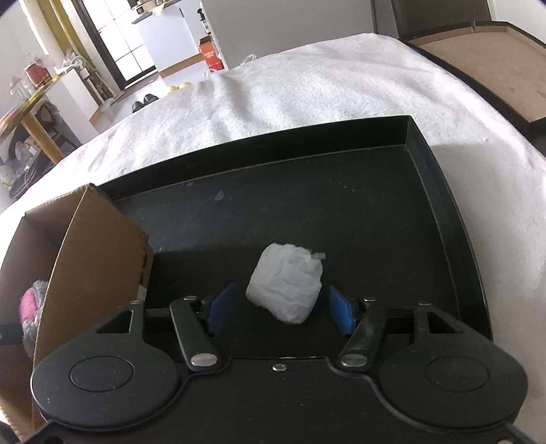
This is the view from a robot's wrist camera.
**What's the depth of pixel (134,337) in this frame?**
About 61 millimetres

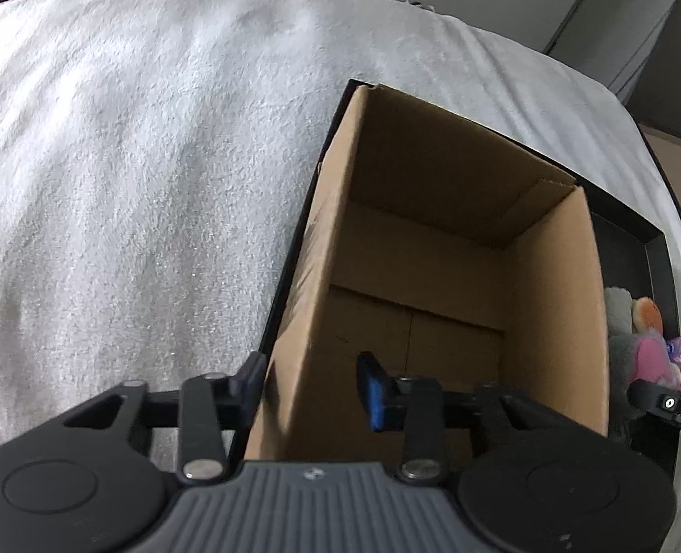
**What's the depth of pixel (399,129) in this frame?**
About 183 millimetres

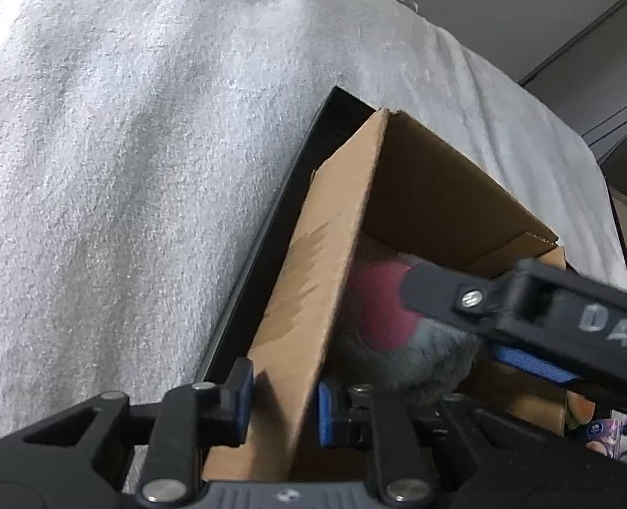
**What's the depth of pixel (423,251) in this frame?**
About 261 millimetres

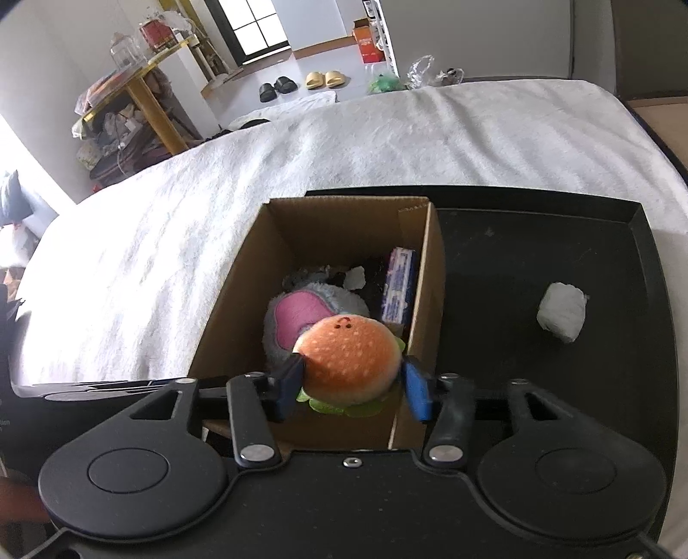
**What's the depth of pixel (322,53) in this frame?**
About 1976 millimetres

